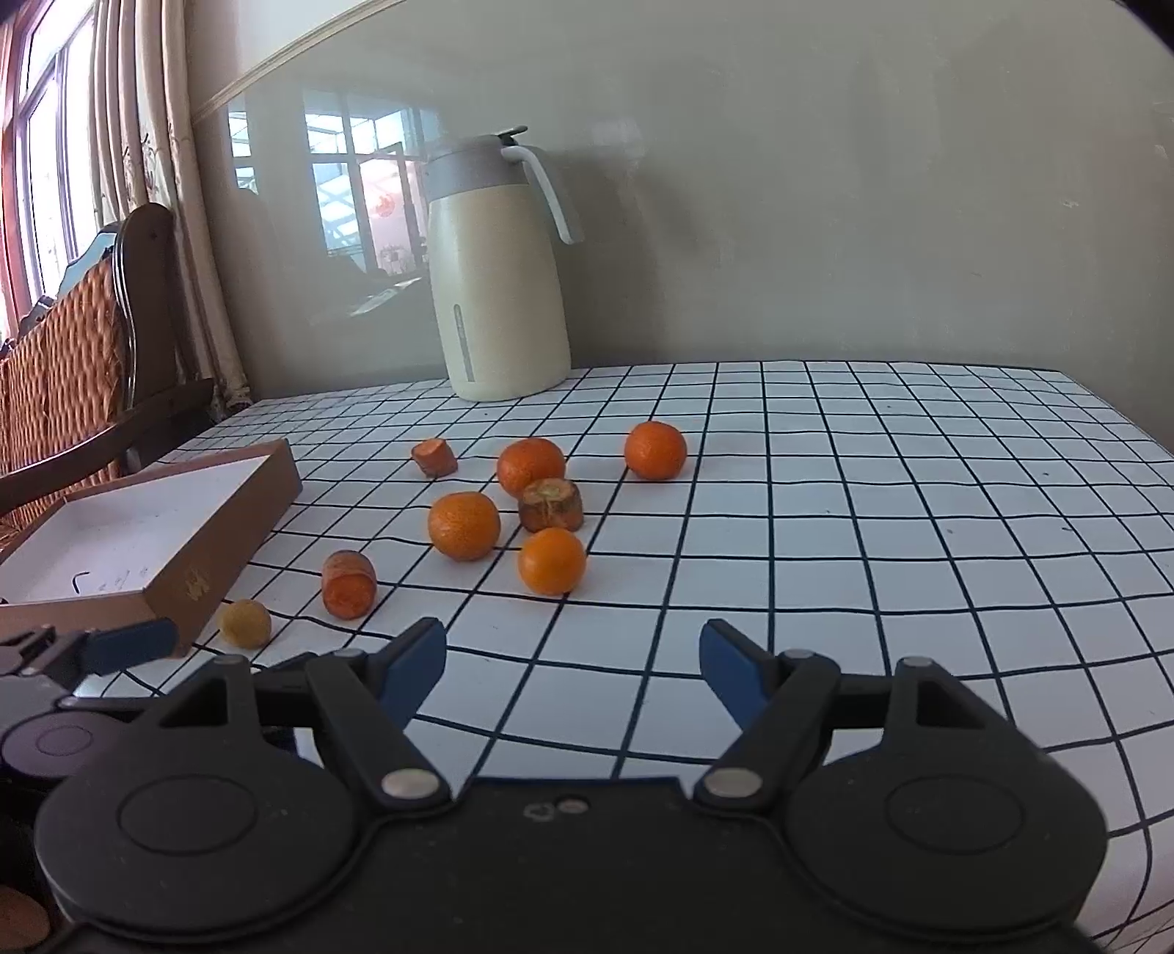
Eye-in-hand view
If a gripper is opened to exactly fit the orange at x=552, y=561 and then used on the cream thermos jug, would the opening be too narrow or too wide?
too narrow
Judging sizes from this photo as if everything were the same distance away, would you underestimate or overestimate the size of the orange at x=552, y=561 relative to the cream thermos jug?
overestimate
Sorting the orange at x=552, y=561 and the cream thermos jug by pixel row counted from the top, smallest first, which ends up first in the list: the orange at x=552, y=561 or the cream thermos jug?
the cream thermos jug
If a slot were just wide enough for the cream thermos jug to pass through, could the orange at x=552, y=561 pass through it too?
yes
Cutting the print down the middle and keeping only the right piece, would you still have most of the box at x=161, y=541?
no
If the two objects were slid sideways until they lined up along the camera's line of sight, which would be blocked from view, the orange at x=552, y=561 or the cream thermos jug?
the cream thermos jug
